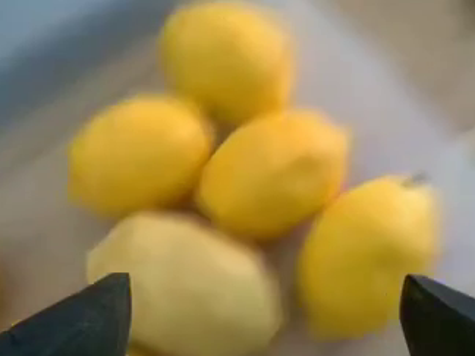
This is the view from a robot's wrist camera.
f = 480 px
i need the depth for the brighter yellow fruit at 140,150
Maybe 19.6 cm.
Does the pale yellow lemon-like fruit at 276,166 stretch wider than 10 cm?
nope
